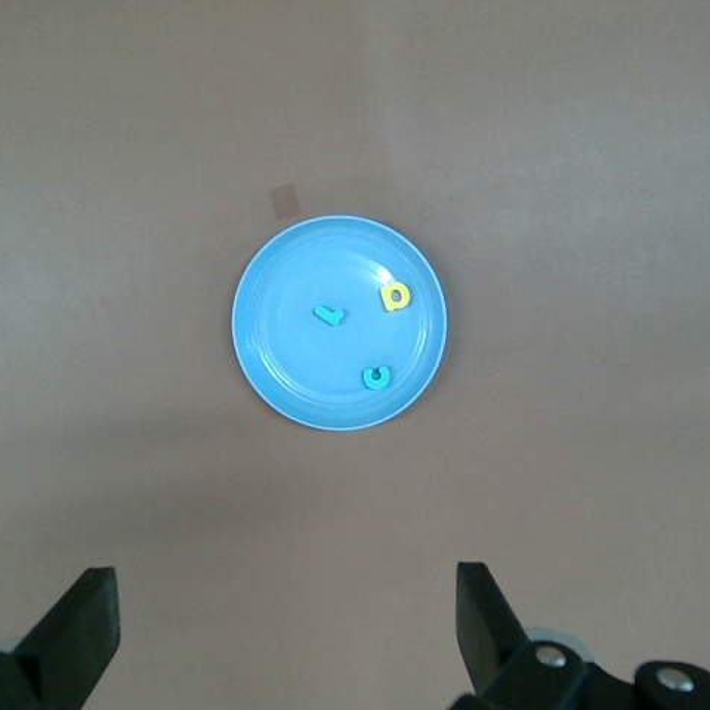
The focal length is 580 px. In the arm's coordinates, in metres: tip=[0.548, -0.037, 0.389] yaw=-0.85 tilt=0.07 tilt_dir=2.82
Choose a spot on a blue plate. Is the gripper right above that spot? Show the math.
Blue plate: pixel (293, 370)
Going straight down, the gripper lands at: (340, 376)
Offset right in the image ~ -0.045 m
Offset up in the image ~ 0.006 m
Image right, in the arm's axes = (cos(yaw), sin(yaw)) = (cos(-0.85), sin(-0.85)) = (0.660, -0.751)
Image up, in the arm's axes = (-sin(yaw), cos(yaw)) = (0.751, 0.660)
Move = offset right * image right + offset up * image up = -0.045 * (0.660, -0.751) + 0.006 * (0.751, 0.660) = (-0.025, 0.038) m
Goal = tip + move = (0.548, -0.037) + (-0.025, 0.038) = (0.523, 0.001) m
Length of the move = sqrt((-0.025)**2 + 0.038**2) = 0.045 m
Lined up (within 0.02 m)? 0.045 >= 0.02, so no
